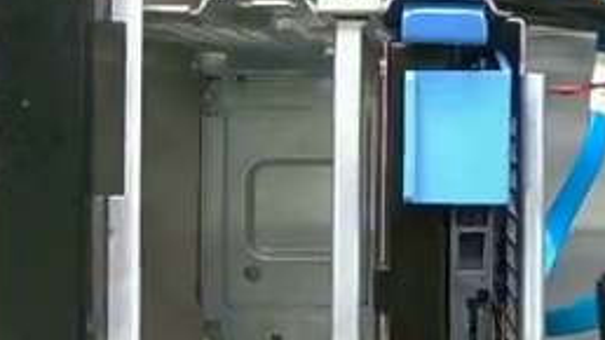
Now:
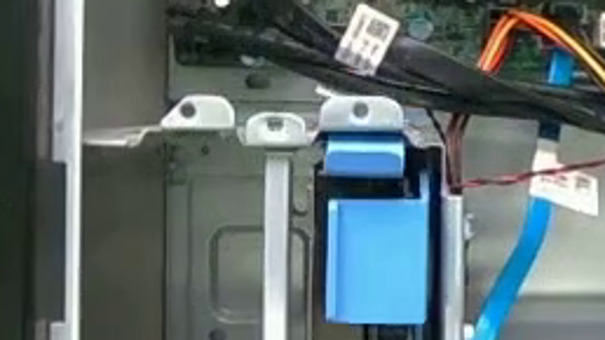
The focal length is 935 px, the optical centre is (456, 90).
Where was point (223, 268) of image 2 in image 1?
[260, 203]
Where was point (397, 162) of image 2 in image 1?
[480, 29]
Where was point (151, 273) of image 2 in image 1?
[187, 202]
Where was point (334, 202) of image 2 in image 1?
[411, 74]
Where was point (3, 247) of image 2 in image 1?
[60, 109]
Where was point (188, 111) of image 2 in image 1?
out of view
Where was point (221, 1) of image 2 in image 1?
out of view
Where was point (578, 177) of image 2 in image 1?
out of view
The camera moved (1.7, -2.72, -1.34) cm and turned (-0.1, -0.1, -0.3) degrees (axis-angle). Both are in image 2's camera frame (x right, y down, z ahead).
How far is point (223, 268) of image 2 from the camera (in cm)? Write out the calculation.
Match in image 1: (260, 203)
Lens distortion: small
With the camera's turn undone = (260, 203) rotated by (0.1, 0.1, 0.3) degrees = (261, 200)
Parallax in y = 200 - 268 = -68 px
Pixels from centre = 200 - 90 = 110 px
Depth = (focal length * move down - pixels from centre * move ahead) / parallax = (935 * (-2.72) - 110 * (-1.34)) / (-68) = (-2543.2 - (-147.4)) / (-68) = -2395.8 / (-68) = 35.2 cm
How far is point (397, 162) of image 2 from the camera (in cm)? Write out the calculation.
Match in image 1: (480, 29)
Lens distortion: small
With the camera's turn undone = (480, 29) rotated by (0.1, 0.1, 0.3) degrees = (482, 27)
Parallax in y = 27 - 162 = -135 px
Pixels from centre = 27 - 90 = -63 px
Depth = (focal length * move down - pixels from centre * move ahead) / parallax = (935 * (-2.72) - (-63) * (-1.34)) / (-135) = (-2543.2 - 84.42) / (-135) = -2627.62 / (-135) = 19.5 cm
